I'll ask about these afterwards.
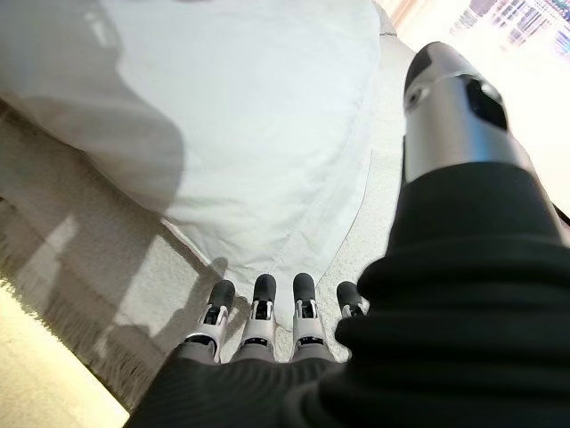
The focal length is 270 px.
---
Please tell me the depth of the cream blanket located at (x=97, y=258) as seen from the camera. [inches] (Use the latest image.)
10.7 inches
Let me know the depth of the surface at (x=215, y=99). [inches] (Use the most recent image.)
10.7 inches
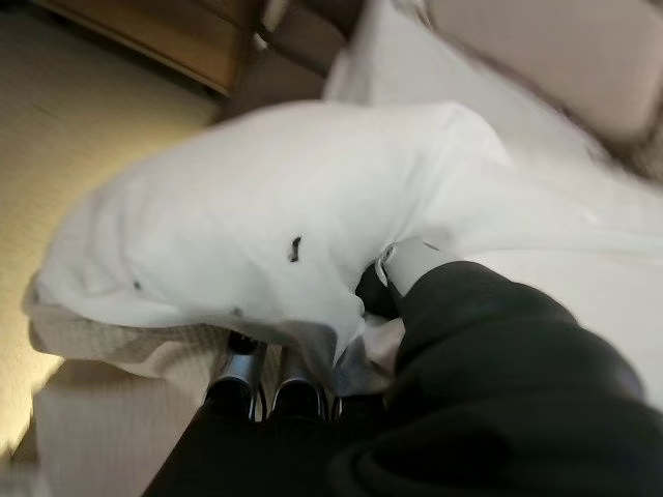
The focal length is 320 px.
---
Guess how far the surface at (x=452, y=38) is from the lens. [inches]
21.1 inches
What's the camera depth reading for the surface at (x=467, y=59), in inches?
20.9 inches
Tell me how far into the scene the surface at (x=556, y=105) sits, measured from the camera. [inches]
23.2 inches
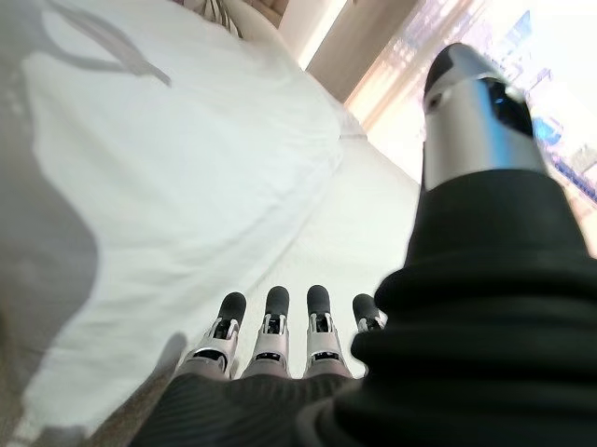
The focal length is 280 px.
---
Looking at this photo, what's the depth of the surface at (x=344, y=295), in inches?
12.9 inches
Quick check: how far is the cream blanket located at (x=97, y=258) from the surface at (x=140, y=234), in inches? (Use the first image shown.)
1.7 inches
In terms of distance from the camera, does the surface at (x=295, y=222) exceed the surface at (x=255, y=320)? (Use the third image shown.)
yes
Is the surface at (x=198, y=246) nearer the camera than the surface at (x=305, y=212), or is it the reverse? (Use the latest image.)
the surface at (x=198, y=246)
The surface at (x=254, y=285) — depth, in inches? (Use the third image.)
11.2 inches
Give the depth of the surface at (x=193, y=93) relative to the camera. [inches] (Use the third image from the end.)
10.5 inches
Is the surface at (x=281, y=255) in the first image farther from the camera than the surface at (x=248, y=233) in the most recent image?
no
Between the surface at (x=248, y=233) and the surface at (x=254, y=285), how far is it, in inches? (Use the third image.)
2.3 inches
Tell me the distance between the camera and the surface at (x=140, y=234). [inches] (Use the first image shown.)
11.2 inches
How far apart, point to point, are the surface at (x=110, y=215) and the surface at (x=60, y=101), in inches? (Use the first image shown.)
4.4 inches
